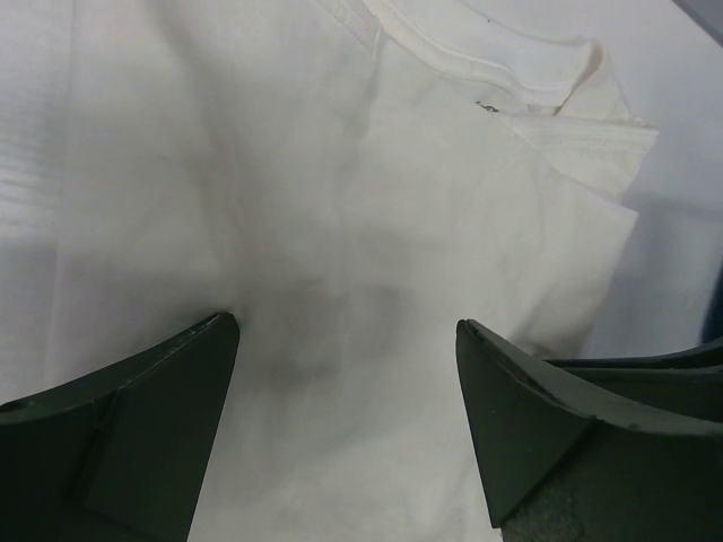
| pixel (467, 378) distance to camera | 13.4 centimeters. |
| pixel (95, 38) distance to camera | 11.9 centimeters. |
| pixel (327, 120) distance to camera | 15.2 centimeters. |
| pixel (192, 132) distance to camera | 13.3 centimeters. |
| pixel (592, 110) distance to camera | 22.1 centimeters. |
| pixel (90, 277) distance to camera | 12.5 centimeters. |
